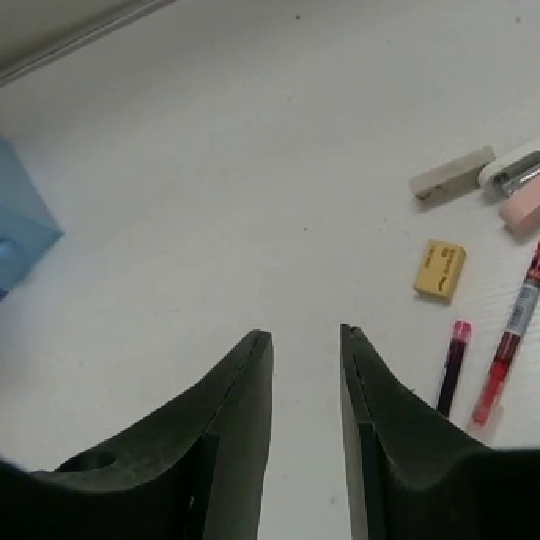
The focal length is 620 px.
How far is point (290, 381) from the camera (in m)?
0.402
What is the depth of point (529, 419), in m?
0.335
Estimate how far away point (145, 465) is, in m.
0.071
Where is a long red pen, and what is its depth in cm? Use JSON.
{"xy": [509, 336], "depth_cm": 34.6}
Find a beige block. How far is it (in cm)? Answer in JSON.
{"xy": [451, 177], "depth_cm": 38.1}
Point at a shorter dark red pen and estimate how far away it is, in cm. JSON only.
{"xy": [454, 366], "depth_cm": 35.5}
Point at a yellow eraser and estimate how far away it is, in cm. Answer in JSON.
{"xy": [438, 271], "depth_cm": 37.1}
